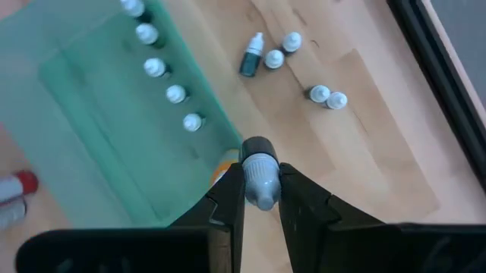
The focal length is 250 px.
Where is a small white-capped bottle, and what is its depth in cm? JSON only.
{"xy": [336, 101], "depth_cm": 24.6}
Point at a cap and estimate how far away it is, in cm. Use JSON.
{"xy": [274, 58], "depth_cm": 24.5}
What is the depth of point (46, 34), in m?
0.283
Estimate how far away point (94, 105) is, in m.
0.292
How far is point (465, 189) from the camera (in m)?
0.296
